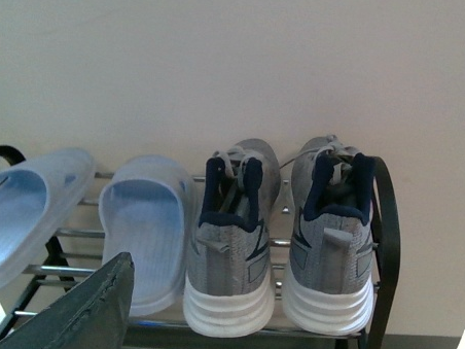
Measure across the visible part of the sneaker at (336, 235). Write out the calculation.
True size ≈ 6.6 cm
Opposite edges: (293, 235), (371, 236)
Apparent size = √((371 − 293)² + (236 − 235)²) = 78 px
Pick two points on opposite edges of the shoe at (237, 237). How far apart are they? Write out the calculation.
True size ≈ 6.4 cm
Opposite edges: (195, 236), (267, 239)
Apparent size = √((267 − 195)² + (239 − 236)²) = 72 px
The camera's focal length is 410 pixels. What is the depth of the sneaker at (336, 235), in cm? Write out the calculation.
Depth = focal length × true size / apparent size = 410 × 6.6 / 78 = 34.7 cm
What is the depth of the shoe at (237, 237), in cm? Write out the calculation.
Depth = focal length × true size / apparent size = 410 × 6.4 / 72 = 36.4 cm
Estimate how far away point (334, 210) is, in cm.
32.4
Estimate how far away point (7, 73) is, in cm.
53.7
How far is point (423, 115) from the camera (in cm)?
53.4
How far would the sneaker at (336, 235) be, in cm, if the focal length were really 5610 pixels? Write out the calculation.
Depth = focal length × true size / apparent size = 5610 × 6.6 / 78 = 474.7 cm
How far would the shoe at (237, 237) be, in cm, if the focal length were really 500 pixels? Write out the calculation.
Depth = focal length × true size / apparent size = 500 × 6.4 / 72 = 44.4 cm
